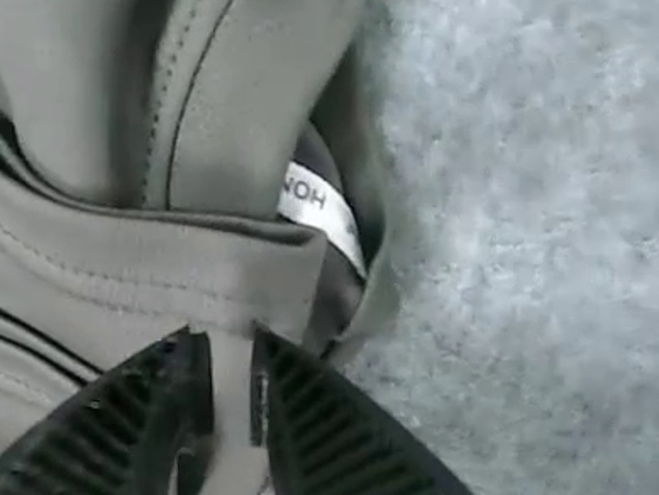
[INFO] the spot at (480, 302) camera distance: 17 cm
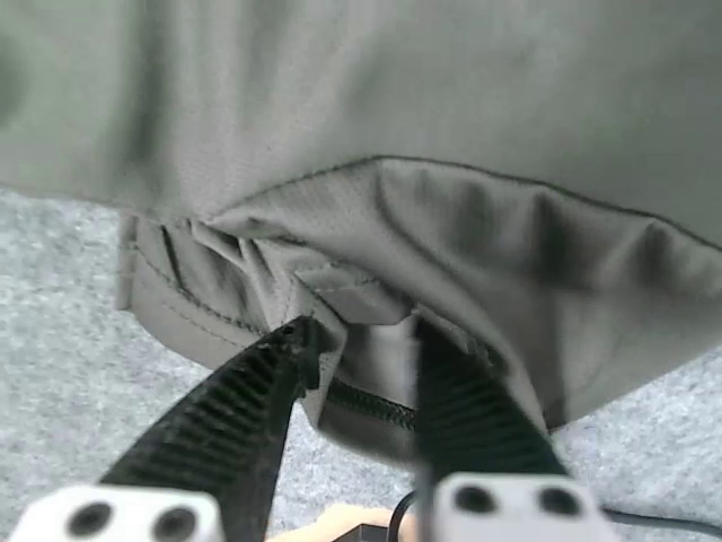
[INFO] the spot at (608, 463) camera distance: 16 cm
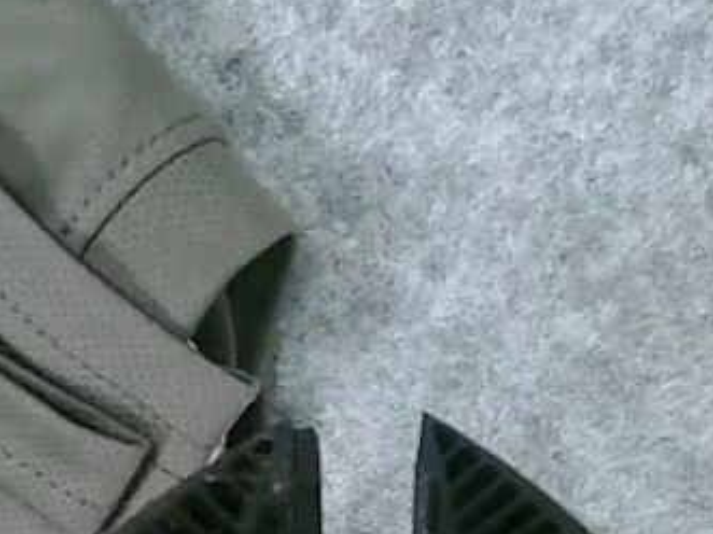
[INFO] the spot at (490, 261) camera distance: 18 cm
